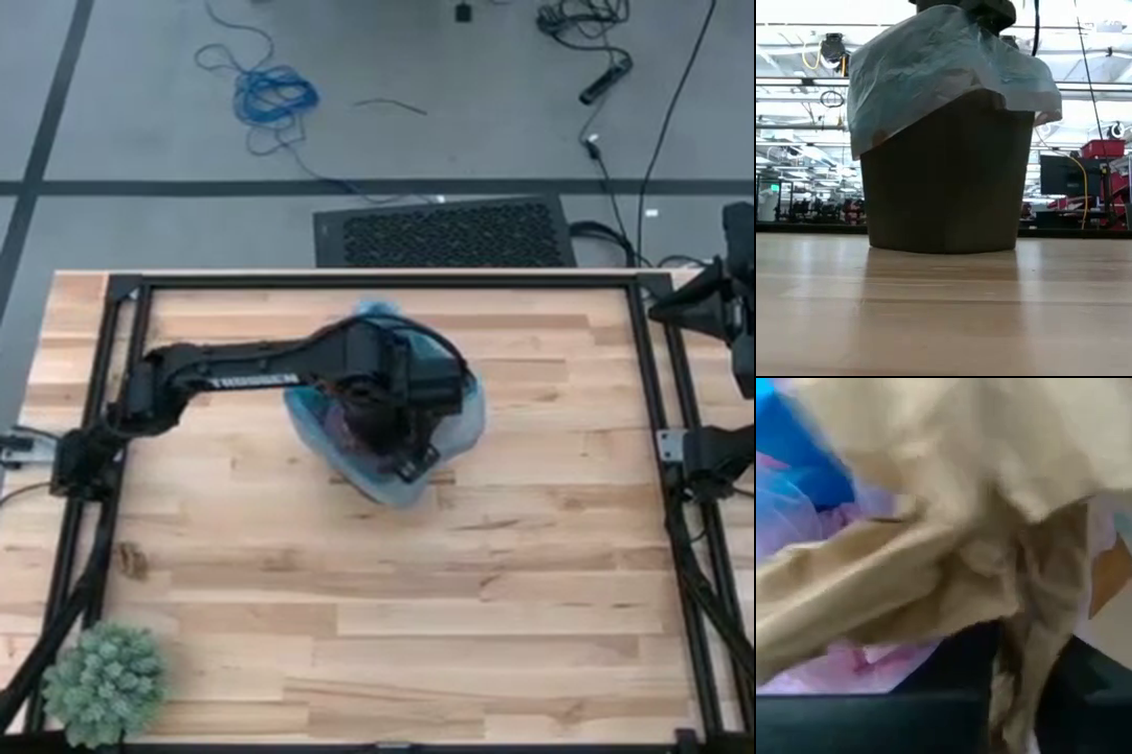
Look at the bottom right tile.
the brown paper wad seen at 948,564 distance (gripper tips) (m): 0.041
